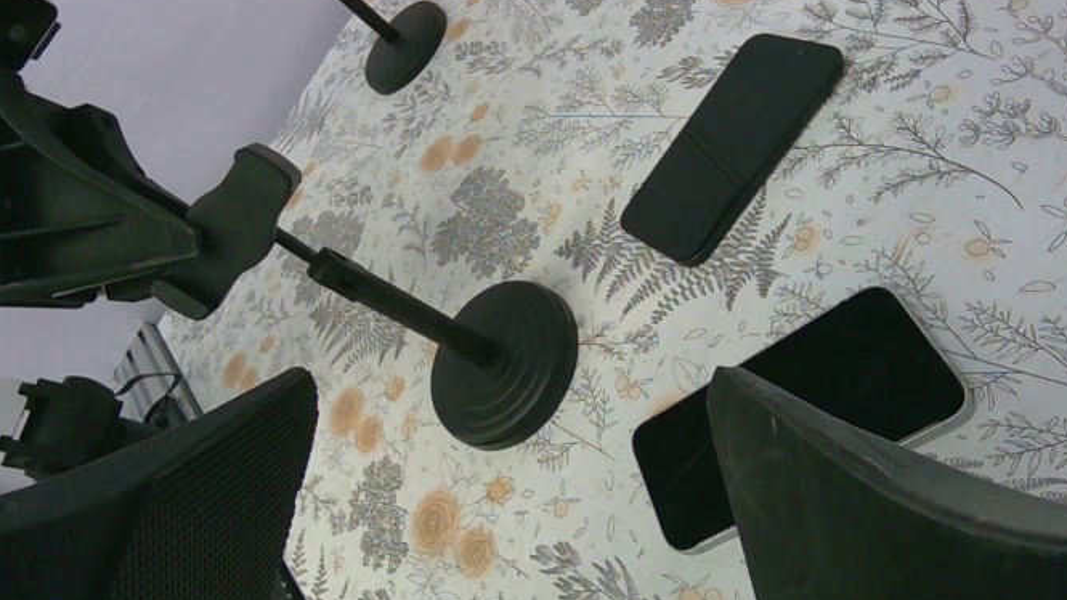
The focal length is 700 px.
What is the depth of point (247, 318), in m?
0.727
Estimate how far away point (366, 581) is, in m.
0.455
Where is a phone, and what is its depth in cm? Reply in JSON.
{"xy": [778, 77], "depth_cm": 40.0}
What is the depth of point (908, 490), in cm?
7.9
